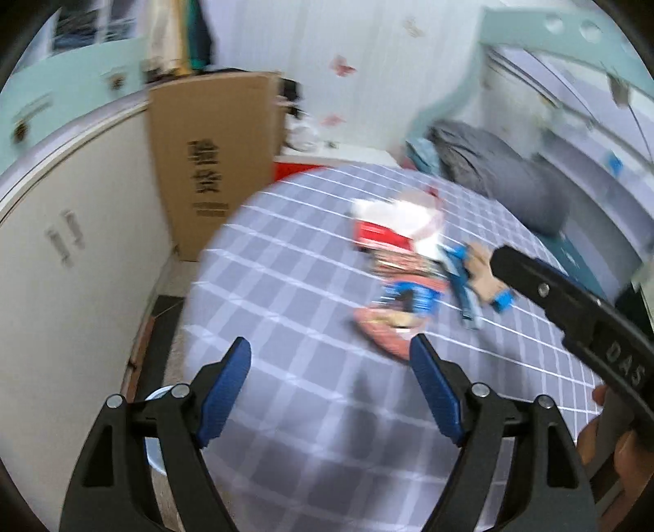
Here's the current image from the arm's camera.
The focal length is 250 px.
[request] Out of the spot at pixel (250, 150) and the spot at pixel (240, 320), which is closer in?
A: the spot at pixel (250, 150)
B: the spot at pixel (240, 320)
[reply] B
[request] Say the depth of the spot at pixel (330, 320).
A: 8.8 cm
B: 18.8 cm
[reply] B
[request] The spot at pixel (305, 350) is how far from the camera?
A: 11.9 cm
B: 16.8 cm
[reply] B
